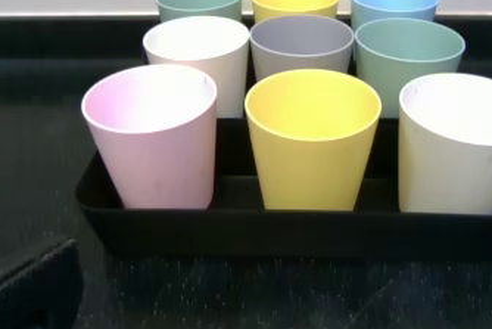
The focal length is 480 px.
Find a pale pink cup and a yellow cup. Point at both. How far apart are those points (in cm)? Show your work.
Pale pink cup: at (148, 108), depth ~ 30.0 cm
Yellow cup: at (314, 108), depth ~ 30.9 cm
Offset in the image plane ~ 10.5 cm
Depth offset = 30.9 - 30.0 = 0.9 cm
Distance = sqrt(offset in the image plane**2 + depth offset**2) = sqrt(10.5**2 + 0.9**2) = 10.5 cm
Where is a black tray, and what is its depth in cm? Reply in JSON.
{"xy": [236, 229], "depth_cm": 27.5}
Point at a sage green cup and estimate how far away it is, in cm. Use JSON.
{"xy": [429, 46], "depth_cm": 37.8}
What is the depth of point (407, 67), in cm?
32.7
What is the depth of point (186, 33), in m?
0.383
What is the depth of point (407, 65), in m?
0.326
